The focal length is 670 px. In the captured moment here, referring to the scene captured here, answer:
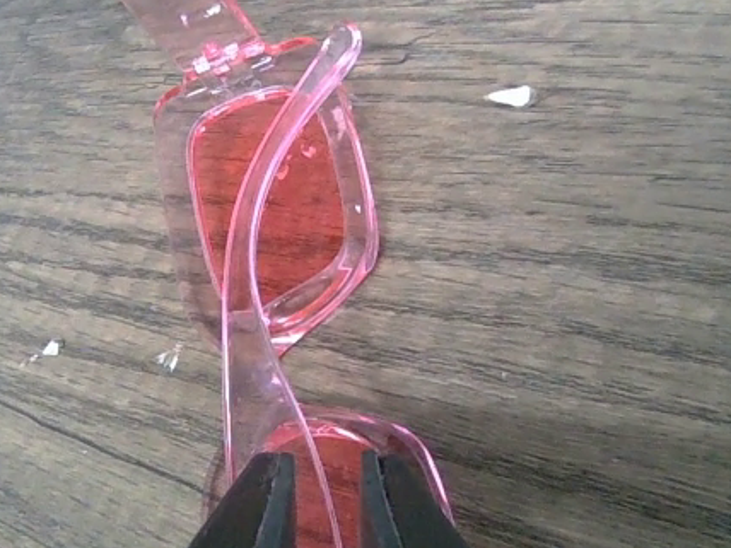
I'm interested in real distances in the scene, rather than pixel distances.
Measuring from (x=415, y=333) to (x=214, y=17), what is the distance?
0.110m

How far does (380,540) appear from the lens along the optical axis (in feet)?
0.244

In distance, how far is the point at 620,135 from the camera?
12.7cm

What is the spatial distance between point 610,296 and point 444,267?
29 mm

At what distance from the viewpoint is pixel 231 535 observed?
0.069 m

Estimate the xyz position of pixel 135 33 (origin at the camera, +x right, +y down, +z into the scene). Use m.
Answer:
(-0.067, -0.070, 0.187)

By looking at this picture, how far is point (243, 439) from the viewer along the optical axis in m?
0.127

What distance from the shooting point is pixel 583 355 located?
113 millimetres

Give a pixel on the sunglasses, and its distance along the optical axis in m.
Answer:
[282,214], 0.144 m

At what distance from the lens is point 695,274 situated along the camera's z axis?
113 mm

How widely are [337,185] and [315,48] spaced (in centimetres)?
4.1

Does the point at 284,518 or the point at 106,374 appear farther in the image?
the point at 106,374

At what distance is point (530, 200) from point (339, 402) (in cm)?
5.2

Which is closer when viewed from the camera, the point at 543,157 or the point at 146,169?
the point at 543,157

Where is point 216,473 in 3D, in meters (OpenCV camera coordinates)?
(-0.028, 0.038, 0.125)

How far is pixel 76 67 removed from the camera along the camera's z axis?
7.48 inches

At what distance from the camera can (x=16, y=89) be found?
0.643ft
